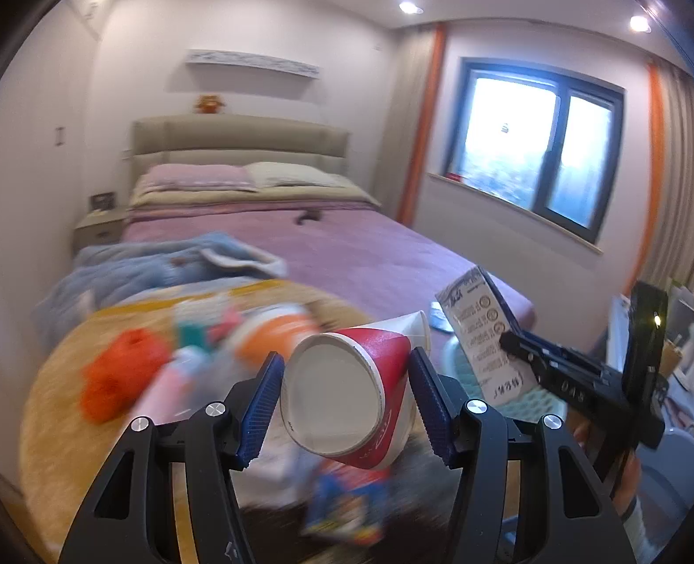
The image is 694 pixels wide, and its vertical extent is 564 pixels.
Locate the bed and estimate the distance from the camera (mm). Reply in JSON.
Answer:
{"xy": [356, 252], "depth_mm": 1189}

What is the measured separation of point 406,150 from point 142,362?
99.50 inches

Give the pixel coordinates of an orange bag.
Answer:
(121, 376)

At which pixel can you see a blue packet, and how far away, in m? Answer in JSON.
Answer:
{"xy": [348, 508], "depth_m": 0.165}

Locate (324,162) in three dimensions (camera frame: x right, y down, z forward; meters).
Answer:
(-0.197, -1.060, 2.235)

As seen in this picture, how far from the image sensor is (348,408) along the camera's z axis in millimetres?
90

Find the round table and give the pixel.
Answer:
(61, 420)

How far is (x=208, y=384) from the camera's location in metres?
0.21

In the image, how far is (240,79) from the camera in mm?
1597

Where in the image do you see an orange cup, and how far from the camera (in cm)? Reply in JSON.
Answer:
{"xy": [277, 334], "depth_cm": 23.9}

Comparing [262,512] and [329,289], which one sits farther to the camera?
[329,289]

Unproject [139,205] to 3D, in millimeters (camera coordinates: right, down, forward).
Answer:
(-1097, -414, 1083)

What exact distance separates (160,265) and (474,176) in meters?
2.29

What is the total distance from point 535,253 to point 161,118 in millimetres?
2829

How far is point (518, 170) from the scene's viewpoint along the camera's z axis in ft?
5.42

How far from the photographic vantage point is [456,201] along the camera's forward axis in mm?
2064

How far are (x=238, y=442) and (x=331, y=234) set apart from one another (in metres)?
1.33

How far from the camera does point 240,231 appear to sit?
3.872 ft

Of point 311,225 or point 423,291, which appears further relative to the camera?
point 311,225

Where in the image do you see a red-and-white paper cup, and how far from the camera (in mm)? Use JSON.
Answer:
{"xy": [348, 393], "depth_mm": 92}

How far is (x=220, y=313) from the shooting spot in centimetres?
31.1

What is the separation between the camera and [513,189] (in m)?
1.72

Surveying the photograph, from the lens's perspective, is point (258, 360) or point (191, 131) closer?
point (258, 360)
